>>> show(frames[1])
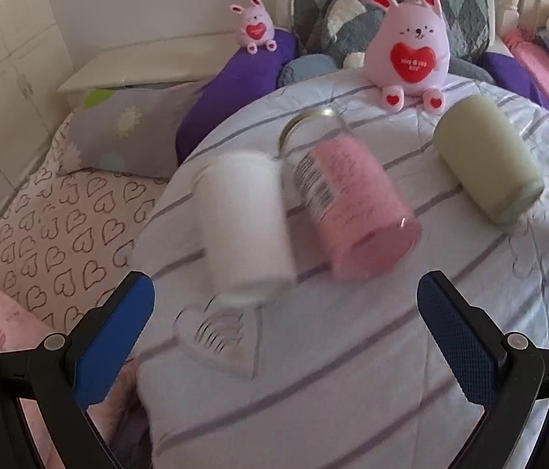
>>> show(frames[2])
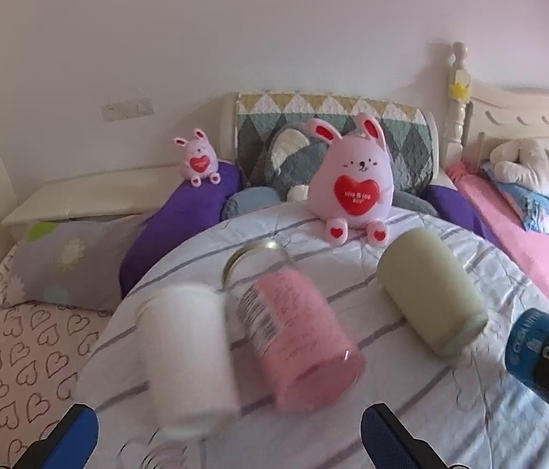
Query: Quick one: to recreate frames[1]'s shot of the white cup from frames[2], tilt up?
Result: no
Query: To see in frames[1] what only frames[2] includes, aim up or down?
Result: up
